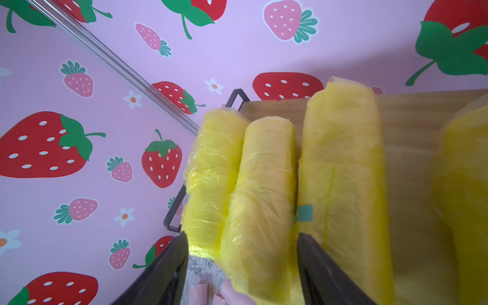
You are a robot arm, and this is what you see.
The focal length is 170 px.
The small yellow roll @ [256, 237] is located 1.5 cm from the end effector's fingertips.
